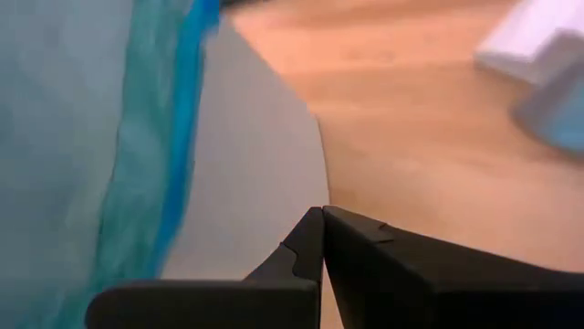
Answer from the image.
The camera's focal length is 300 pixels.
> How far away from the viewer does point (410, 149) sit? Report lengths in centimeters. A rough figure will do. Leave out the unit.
25
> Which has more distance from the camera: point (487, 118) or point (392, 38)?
point (392, 38)
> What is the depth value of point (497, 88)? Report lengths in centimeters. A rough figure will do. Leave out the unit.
23
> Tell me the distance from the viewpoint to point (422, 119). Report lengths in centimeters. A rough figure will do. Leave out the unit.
25
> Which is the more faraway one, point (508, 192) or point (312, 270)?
point (508, 192)
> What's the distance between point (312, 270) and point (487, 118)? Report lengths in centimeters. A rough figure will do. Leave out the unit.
22
